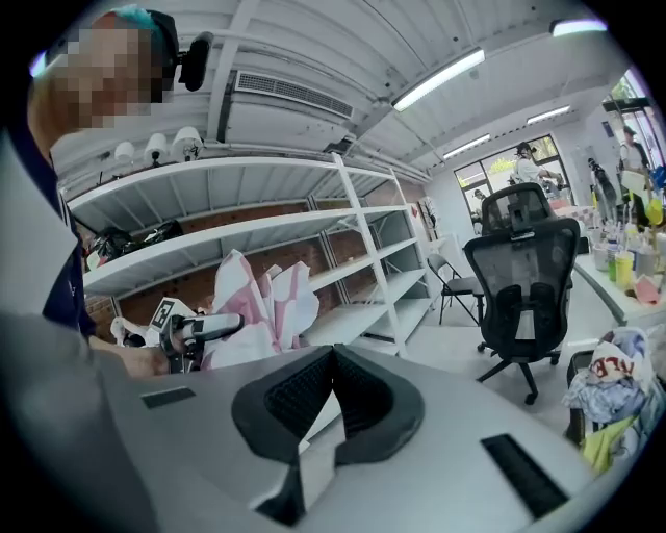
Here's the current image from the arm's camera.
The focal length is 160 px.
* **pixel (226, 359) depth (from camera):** 17 centimetres.
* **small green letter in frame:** False.
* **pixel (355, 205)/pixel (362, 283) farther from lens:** Pixel (362, 283).
